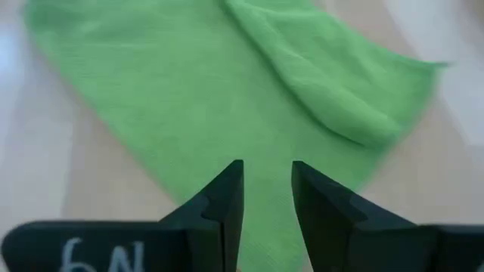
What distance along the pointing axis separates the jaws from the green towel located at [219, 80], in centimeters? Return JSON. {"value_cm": 10.4}
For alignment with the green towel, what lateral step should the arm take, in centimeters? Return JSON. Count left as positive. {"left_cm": 2.9}
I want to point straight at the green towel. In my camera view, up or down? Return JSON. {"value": "up"}
